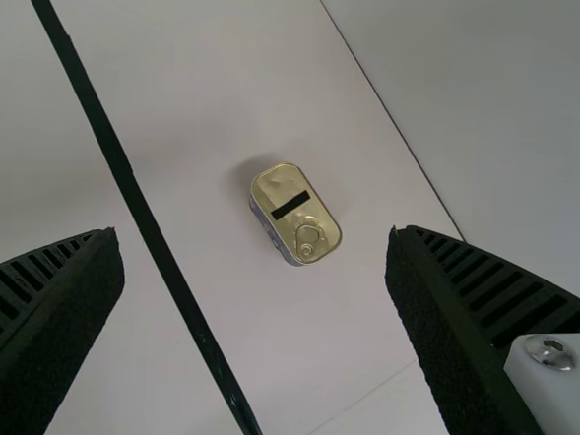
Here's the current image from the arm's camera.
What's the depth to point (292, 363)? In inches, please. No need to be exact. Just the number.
15
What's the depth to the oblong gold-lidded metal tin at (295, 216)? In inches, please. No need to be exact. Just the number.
15
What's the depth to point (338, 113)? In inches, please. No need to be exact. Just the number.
18
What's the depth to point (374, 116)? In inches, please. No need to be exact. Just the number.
19
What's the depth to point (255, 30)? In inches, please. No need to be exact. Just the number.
18
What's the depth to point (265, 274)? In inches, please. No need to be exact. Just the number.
16
